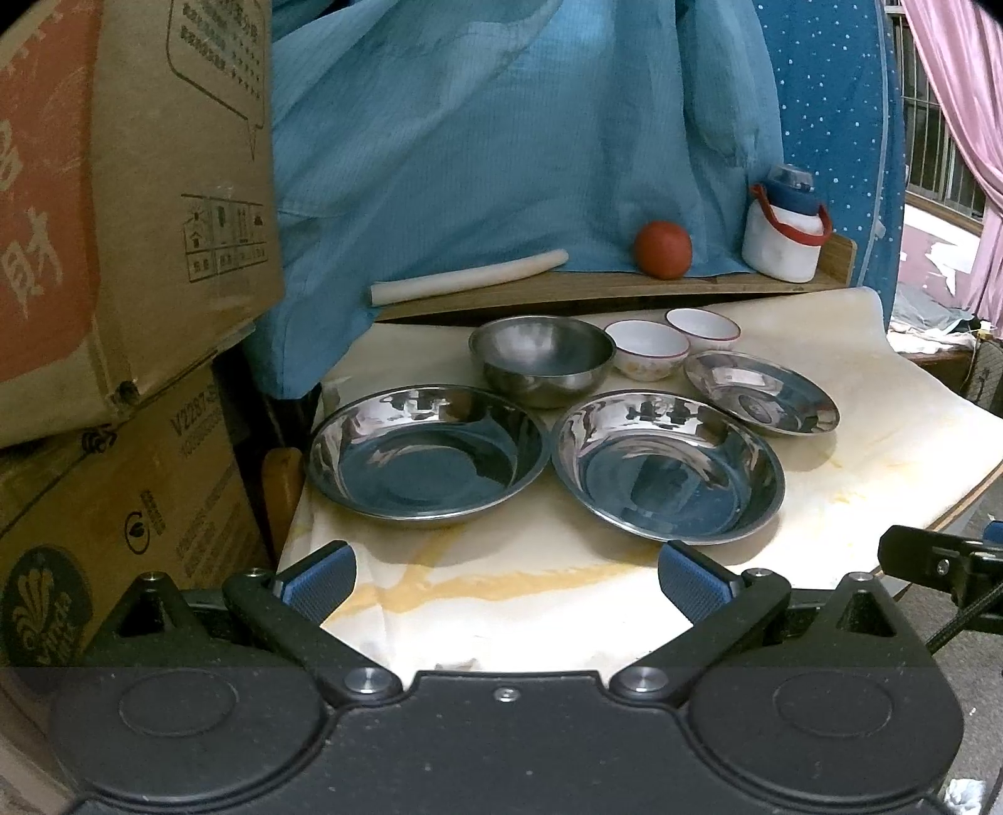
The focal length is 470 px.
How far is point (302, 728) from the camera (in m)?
0.046
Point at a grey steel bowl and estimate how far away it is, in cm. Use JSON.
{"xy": [666, 468], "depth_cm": 32.4}
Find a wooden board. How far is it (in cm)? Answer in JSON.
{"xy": [551, 287], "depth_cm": 47.7}
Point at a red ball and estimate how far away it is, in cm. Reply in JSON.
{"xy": [663, 247], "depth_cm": 47.4}
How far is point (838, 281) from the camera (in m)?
0.547
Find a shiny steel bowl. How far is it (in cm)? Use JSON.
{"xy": [423, 454], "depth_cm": 34.6}
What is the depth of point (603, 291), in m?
0.482
